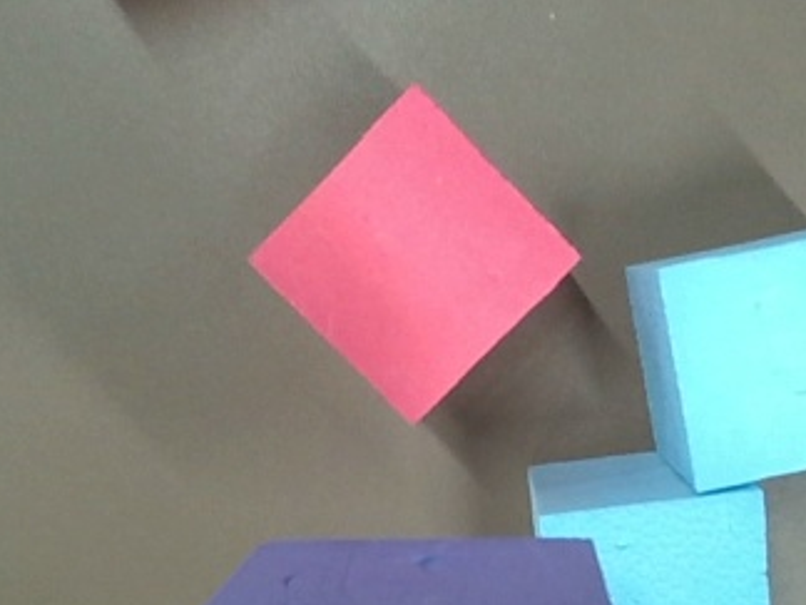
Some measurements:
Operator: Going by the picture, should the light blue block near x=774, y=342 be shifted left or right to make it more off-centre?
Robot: Right.
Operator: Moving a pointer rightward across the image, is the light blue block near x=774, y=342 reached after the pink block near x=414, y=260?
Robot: Yes.
